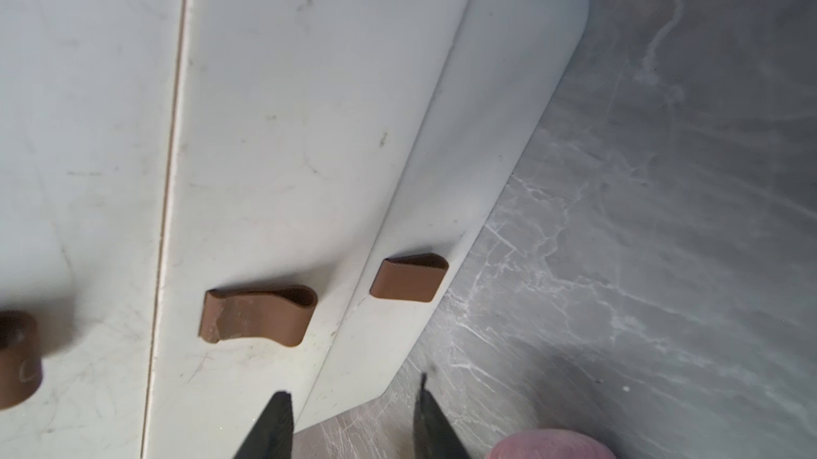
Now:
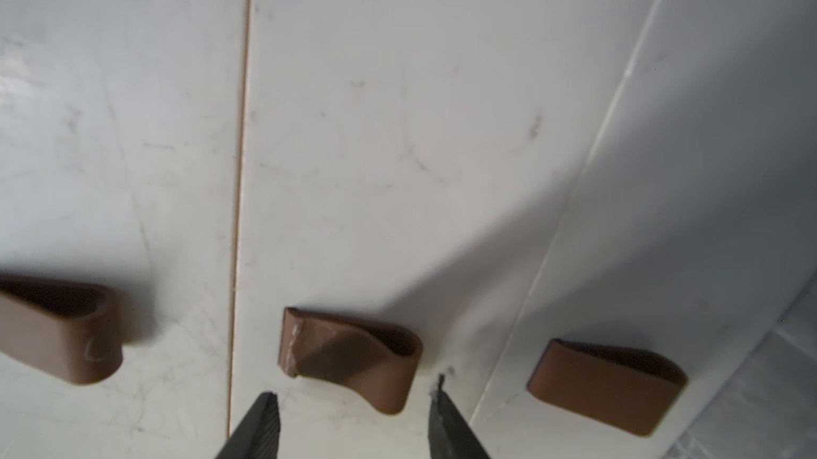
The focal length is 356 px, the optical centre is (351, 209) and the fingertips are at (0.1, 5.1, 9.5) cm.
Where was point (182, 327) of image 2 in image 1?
[105, 325]
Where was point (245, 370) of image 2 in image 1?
[168, 348]
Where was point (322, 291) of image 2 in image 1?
[238, 270]
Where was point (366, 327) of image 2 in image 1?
[276, 291]
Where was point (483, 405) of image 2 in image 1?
[347, 314]
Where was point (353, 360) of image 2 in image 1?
[265, 317]
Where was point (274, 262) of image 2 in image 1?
[199, 258]
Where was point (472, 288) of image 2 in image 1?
[345, 245]
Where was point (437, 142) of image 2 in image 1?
[323, 150]
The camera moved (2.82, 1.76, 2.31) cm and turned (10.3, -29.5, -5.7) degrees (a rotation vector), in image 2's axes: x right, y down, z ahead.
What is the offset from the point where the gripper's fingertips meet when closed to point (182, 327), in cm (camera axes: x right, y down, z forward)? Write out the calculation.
Match in image 1: (105, 325)
Lens distortion: small
With the camera's turn undone = (105, 325) rotated by (-10.3, 29.5, 5.7) degrees = (300, 358)
Parallax in x = 300 - 182 = 118 px
Pixels from centre = 300 - 351 = -51 px
Depth = (focal length * move right - pixels from centre * move ahead) / parallax = (356 * 2.82 - (-51) * 2.31) / 118 = (1003.92 - (-117.81)) / 118 = 1121.73 / 118 = 9.5 cm
Right of the camera ~ -4.5 cm
Down from the camera ~ 2.9 cm
Offset = (right, down, depth) - fingertips = (-4.5, 2.9, 9.5) - (0.1, 5.1, 9.5) = (-4.6, -2.2, 0.0) cm
Would closing now pinch that exact spot? no
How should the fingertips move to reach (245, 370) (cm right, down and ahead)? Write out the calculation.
Match in image 1: (168, 348)
Lens distortion: small
With the camera's turn undone = (168, 348) rotated by (-10.3, 29.5, 5.7) degrees = (344, 396)
Parallax in x = 344 - 245 = 99 px
Pixels from centre = 344 - 351 = -7 px
Depth = (focal length * move right - pixels from centre * move ahead) / parallax = (356 * 2.82 - (-7) * 2.31) / 99 = (1003.92 - (-16.17)) / 99 = 1020.09 / 99 = 10.3 cm
Right of the camera ~ -3.0 cm
Down from the camera ~ 4.4 cm
Offset = (right, down, depth) - fingertips = (-3.0, 4.4, 10.3) - (0.1, 5.1, 9.5) = (-3.1, -0.7, 0.8) cm
Would closing now pinch that exact spot? maybe
